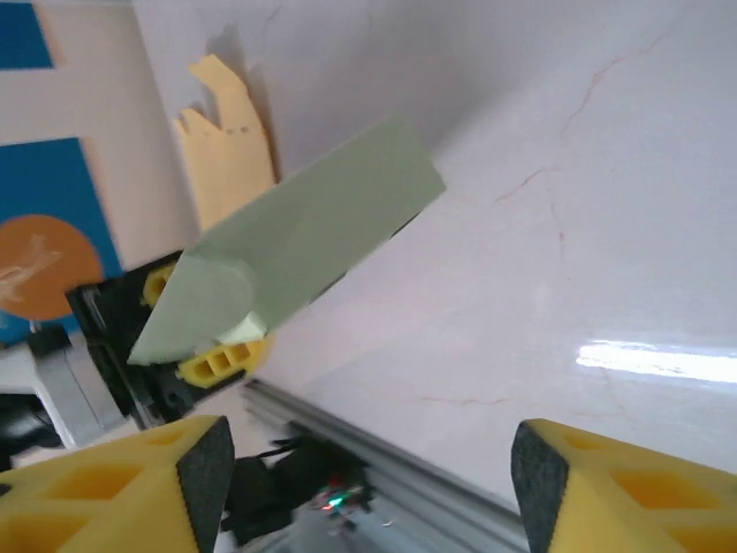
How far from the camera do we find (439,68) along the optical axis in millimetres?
267

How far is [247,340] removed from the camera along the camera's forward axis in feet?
0.55

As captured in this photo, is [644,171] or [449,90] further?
[449,90]

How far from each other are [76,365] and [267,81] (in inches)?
12.99

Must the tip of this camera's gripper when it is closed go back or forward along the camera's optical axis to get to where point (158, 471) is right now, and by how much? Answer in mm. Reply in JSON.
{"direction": "back", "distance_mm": 27}

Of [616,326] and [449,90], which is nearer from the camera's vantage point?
[616,326]

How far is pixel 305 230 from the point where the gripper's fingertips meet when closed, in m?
0.09

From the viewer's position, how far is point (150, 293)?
0.27 m

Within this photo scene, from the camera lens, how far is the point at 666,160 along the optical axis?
186 mm

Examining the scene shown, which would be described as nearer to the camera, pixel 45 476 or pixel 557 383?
pixel 45 476

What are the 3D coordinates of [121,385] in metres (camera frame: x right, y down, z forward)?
(-0.139, 0.062, 0.256)

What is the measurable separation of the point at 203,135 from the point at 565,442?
2.092ft

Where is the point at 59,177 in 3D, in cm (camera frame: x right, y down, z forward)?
(-48.8, -15.7, 71.2)

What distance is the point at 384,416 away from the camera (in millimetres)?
442

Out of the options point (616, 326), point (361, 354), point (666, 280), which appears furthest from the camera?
point (361, 354)

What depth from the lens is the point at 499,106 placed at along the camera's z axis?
242 mm

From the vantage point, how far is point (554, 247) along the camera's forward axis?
23.9cm

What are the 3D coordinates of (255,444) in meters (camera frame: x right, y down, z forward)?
(-0.216, 0.325, 0.875)

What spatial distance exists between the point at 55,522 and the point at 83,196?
80.8 centimetres

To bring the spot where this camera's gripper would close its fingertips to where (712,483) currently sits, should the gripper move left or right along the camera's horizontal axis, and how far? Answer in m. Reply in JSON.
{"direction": "right", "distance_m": 0.049}

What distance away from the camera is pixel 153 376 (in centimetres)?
26.3

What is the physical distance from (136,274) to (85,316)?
0.118ft

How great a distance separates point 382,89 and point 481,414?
24.0cm

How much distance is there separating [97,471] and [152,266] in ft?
0.74

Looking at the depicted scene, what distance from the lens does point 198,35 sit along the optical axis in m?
0.54

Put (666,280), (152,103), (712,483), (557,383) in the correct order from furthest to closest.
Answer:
(152,103)
(557,383)
(666,280)
(712,483)

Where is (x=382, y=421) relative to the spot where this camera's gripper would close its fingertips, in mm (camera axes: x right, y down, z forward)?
(15, 109, 353)
